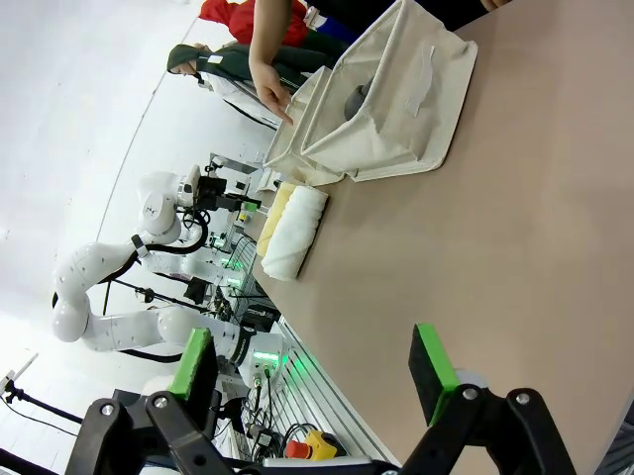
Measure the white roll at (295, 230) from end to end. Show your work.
Real span ~ 20.7 cm
Opposite edges: (274, 277), (315, 189)
Span in pixels = sqrt((315 - 274)**2 + (277 - 189)**2) = 97 px
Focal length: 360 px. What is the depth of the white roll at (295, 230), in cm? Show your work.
Depth = focal length * real span / span in pixels = 360 * 20.7 / 97 = 76.8 cm
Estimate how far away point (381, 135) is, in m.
0.41
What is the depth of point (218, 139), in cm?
445.1
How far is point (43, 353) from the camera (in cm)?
328.2
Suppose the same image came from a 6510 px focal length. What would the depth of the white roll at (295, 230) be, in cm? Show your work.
Depth = focal length * real span / span in pixels = 6510 * 20.7 / 97 = 1389.2 cm
